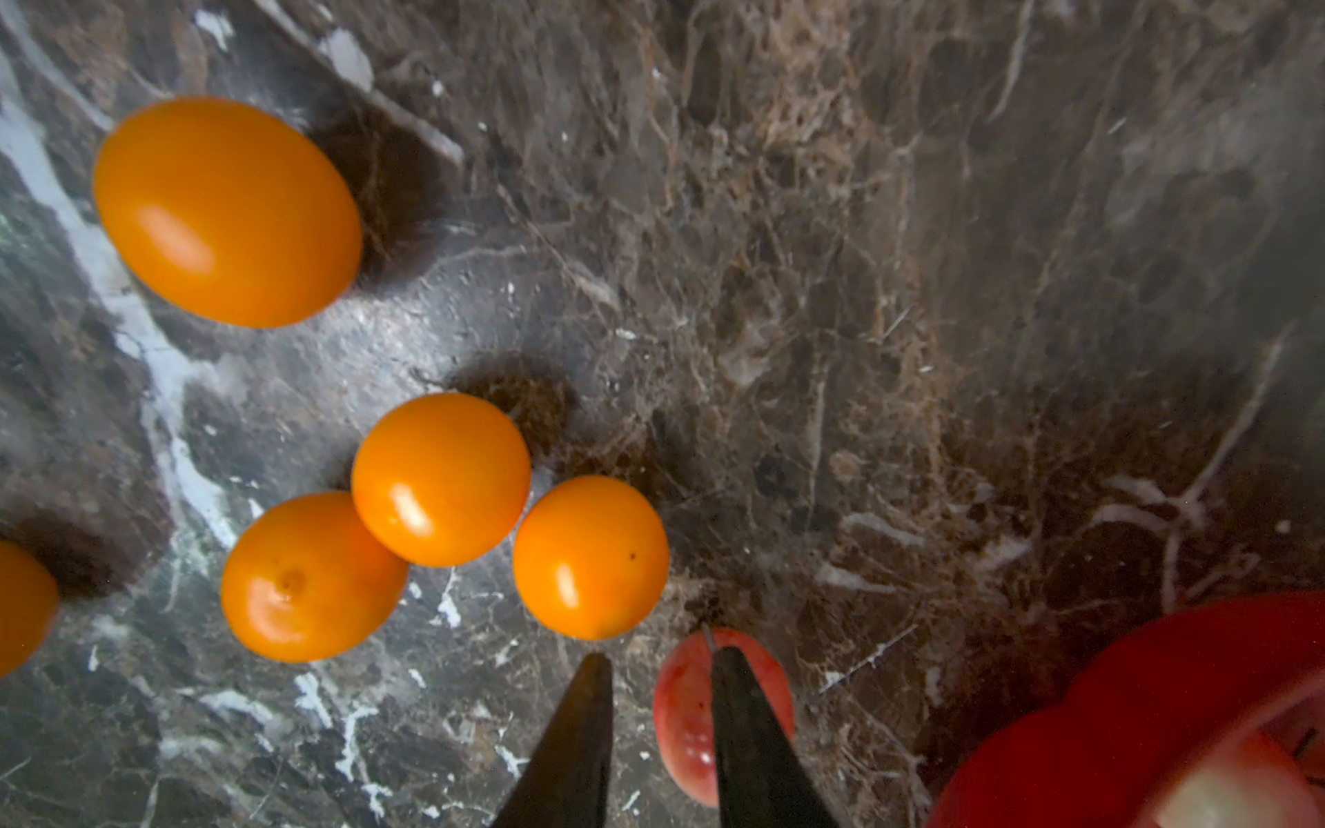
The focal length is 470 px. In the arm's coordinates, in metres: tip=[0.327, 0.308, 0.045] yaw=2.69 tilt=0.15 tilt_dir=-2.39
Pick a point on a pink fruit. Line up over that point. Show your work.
Pink fruit: pixel (678, 709)
Going straight down, the gripper lands at: (656, 573)
Error right in the image: about 0.004 m
Error up in the image: about -0.017 m
Image right, in the arm's axes = (cos(yaw), sin(yaw)) = (cos(2.69), sin(2.69)) = (-0.900, 0.436)
Image up, in the arm's axes = (-sin(yaw), cos(yaw)) = (-0.436, -0.900)
Move = error right * image right + error up * image up = 0.004 * (-0.900, 0.436) + (-0.017) * (-0.436, -0.900) = (0.004, 0.017) m
New position = tip + move = (0.327, 0.308) + (0.004, 0.017) = (0.331, 0.325) m
Distance to move = sqrt(0.004^2 + 0.017^2) = 0.017 m
Lined up already (within 0.02 m)? 0.017 < 0.02, so yes
